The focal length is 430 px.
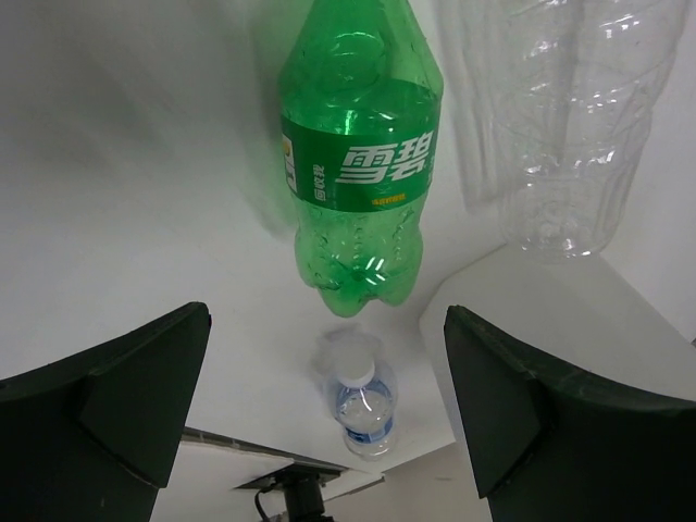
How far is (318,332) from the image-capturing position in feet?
1.16

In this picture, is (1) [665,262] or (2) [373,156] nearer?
(2) [373,156]

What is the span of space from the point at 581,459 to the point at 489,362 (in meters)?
0.04

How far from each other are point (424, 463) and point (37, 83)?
0.98 m

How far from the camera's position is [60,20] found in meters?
0.14

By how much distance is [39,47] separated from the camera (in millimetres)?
144

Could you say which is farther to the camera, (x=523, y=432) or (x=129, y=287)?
(x=129, y=287)

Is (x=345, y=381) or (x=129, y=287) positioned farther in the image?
(x=345, y=381)

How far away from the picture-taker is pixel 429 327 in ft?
1.19

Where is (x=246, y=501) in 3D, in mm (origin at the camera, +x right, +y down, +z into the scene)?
(-172, 436, 780)

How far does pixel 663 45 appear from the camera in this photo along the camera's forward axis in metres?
0.21

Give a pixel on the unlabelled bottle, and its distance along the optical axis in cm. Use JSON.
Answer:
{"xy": [566, 120], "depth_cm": 23.7}

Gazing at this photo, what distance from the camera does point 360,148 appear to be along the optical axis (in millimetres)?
145

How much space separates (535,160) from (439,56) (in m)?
0.11

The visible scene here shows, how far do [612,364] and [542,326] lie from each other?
45 millimetres

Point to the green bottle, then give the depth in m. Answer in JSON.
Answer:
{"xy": [359, 163], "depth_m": 0.149}

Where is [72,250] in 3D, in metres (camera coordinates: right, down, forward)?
(-0.137, -0.007, 0.216)

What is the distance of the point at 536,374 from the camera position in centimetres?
8.5

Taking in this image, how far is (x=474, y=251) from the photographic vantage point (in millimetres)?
321
